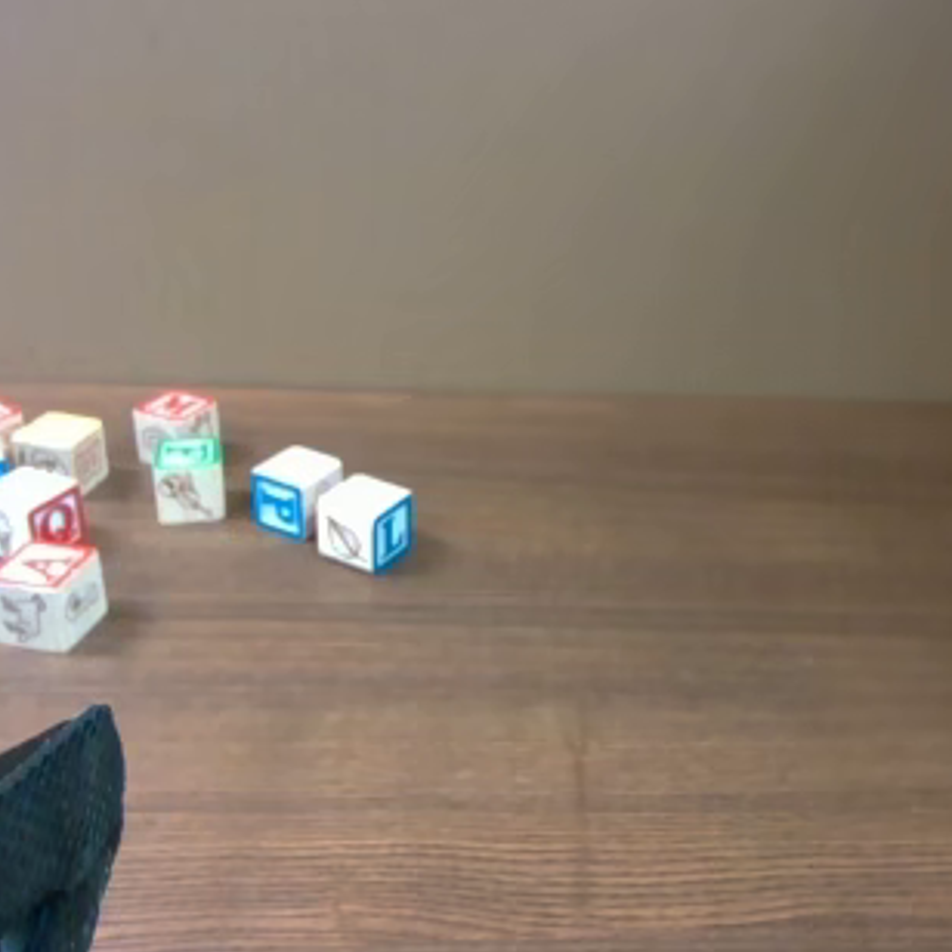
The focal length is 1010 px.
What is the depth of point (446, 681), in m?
0.388
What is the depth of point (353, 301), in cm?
60.0
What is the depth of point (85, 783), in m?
0.088
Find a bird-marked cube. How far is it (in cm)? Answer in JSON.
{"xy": [295, 474], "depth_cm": 46.8}
